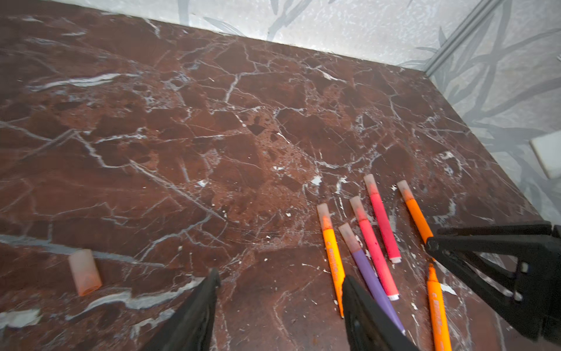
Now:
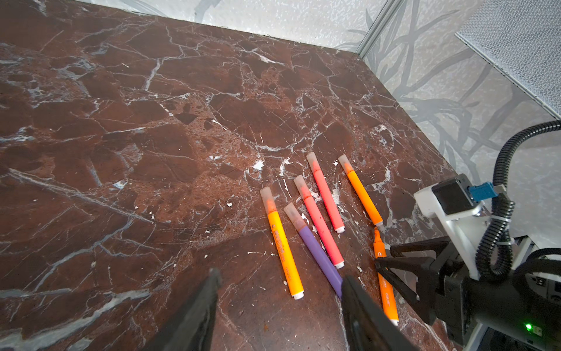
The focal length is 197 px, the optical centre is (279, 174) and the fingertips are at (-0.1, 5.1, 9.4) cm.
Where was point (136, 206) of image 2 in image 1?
[213, 203]
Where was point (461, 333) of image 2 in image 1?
out of view
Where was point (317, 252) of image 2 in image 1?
[370, 278]
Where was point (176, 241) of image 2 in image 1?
[242, 240]
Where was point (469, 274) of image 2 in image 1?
out of view
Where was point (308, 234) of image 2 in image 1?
[361, 258]
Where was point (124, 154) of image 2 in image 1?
[206, 157]
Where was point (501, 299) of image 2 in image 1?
out of view
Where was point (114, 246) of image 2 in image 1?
[195, 236]
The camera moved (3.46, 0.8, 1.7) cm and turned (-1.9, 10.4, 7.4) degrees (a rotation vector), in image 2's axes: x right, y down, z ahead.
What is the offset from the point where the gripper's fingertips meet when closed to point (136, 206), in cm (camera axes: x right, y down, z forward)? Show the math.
Same point in image 1: (213, 203)
Lens distortion: small
Without the rotation = (213, 203) rotated by (1.9, -10.4, -7.4) degrees = (175, 210)
Disparity in x = 175 - 136 = 39 px
Pixels from centre = 175 - 279 = -104 px
Depth = (focal length × move right - pixels from centre × move ahead) / disparity = (197 × 3.46 - (-104) × 1.7) / 39 = (681.62 - (-176.8)) / 39 = 858.42 / 39 = 22.0 cm
Right of the camera ≈ -16.0 cm
Down from the camera ≈ 3.3 cm
From the fingertips = (right, down, depth) - fingertips = (-16.0, 3.3, 22.0) - (-0.1, 5.1, 9.4) = (-15.9, -1.8, 12.6) cm
Between the fingers? no
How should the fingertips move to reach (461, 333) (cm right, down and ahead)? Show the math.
Same point in image 1: out of view, so can't triangulate
Depth by eye ≈ 18.6 cm
Right of the camera ≈ 17.3 cm
Down from the camera ≈ 14.0 cm
From the fingertips = (right, down, depth) - fingertips = (17.3, 14.0, 18.6) - (-0.1, 5.1, 9.4) = (17.4, 8.9, 9.2) cm
Between the fingers? no
